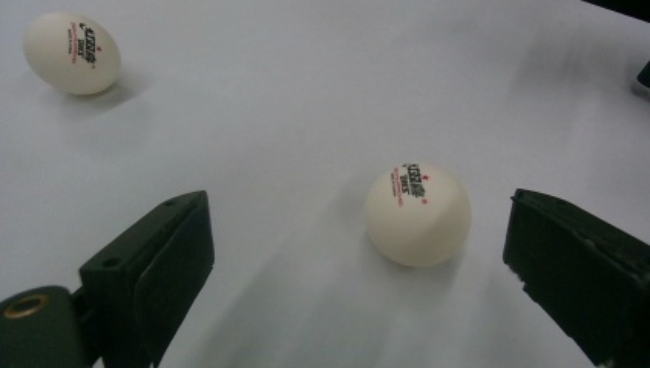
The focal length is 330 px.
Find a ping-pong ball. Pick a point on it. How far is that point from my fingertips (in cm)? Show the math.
Where the fingertips would meet: pixel (353, 206), depth: about 11.4 cm
Ping-pong ball: pixel (419, 210), depth: about 11.2 cm
Forward = object depth - fingertip depth = 11.2 - 11.4 = -0.2 cm
Right of the fingertips: about 2.2 cm
Down from the fingertips: about 0.1 cm
Straight-line distance = sqrt(forward^2 + right^2 + down^2) = sqrt((-0.2)^2 + 2.2^2 + 0.1^2) = 2.2 cm
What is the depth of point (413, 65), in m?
0.24
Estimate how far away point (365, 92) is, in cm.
21.5
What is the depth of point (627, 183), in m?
0.19
